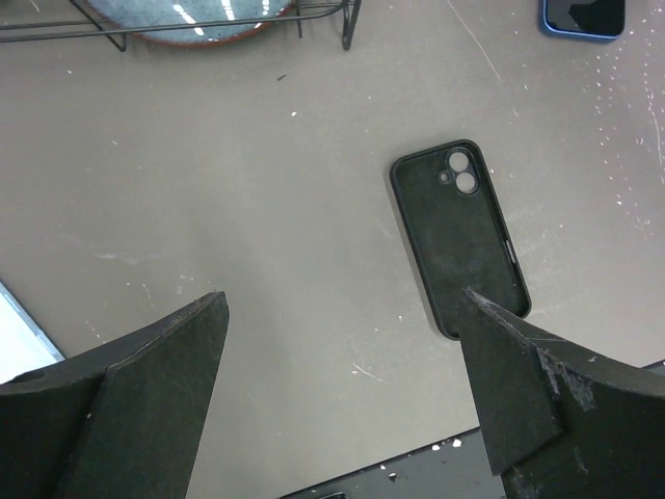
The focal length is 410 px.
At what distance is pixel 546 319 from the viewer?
0.33 m

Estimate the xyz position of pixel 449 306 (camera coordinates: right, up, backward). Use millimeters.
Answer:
(89, -44, -322)

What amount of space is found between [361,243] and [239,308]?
0.11 metres

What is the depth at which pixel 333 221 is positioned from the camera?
0.33 m

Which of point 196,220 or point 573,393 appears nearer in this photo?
point 573,393

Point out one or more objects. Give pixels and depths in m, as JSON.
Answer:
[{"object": "table", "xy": [260, 208], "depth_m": 0.323}, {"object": "black phone case", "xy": [457, 239], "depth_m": 0.326}]

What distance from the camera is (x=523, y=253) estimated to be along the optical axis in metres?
0.33

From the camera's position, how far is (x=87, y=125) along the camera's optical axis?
320 mm

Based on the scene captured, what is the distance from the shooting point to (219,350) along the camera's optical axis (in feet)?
0.46

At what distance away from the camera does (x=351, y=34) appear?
0.32 m

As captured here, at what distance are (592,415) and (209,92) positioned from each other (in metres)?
0.34

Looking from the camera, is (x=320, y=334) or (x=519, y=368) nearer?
(x=519, y=368)

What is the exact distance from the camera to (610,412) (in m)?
0.06

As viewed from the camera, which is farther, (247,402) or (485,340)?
(247,402)

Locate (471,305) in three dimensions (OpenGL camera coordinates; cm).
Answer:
(4.4, -1.8, -13.3)

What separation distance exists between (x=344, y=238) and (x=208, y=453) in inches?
7.77

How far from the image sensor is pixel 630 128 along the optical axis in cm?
34.1

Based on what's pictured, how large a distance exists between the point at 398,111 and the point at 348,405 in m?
0.24
